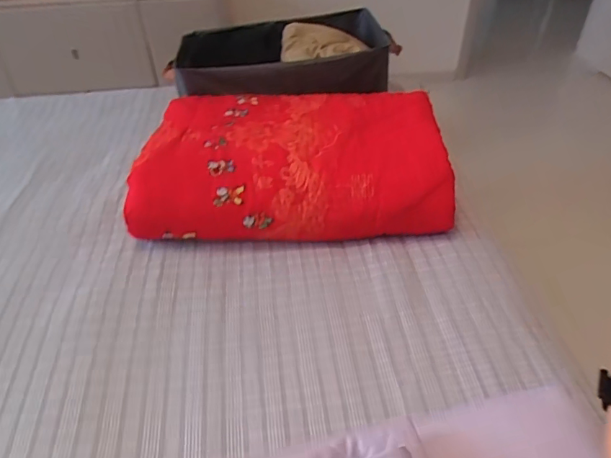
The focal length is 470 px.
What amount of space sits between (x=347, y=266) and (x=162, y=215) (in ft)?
1.030

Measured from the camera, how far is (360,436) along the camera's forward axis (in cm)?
46.3

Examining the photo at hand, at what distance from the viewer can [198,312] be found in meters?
0.726

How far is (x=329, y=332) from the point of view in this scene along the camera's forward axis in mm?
687

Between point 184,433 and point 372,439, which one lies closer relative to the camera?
point 372,439

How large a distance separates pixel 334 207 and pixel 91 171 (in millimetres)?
623

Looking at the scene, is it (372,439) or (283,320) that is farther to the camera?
(283,320)

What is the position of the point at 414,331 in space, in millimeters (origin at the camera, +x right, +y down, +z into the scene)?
(157, 148, 678)

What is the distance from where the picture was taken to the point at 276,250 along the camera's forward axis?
2.671 feet

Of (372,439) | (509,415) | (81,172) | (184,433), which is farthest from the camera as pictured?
(81,172)

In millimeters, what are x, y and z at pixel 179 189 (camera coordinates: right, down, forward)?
(-203, -64, 756)

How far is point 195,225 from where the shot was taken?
77.6 centimetres

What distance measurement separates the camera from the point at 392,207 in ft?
2.530

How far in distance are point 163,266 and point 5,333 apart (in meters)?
0.246

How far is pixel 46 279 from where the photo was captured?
2.493ft

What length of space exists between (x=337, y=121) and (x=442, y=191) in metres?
0.267

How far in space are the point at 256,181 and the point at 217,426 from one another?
38.8 centimetres

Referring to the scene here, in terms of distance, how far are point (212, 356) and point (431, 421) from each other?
314mm

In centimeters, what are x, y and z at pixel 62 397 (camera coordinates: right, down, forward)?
(-32.3, 22.4, 62.5)

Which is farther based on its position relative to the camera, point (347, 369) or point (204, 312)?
point (204, 312)

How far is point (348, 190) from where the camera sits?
0.780 m

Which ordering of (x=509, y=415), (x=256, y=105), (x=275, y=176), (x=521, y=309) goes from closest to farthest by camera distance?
(x=509, y=415)
(x=521, y=309)
(x=275, y=176)
(x=256, y=105)

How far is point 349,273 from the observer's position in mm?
778
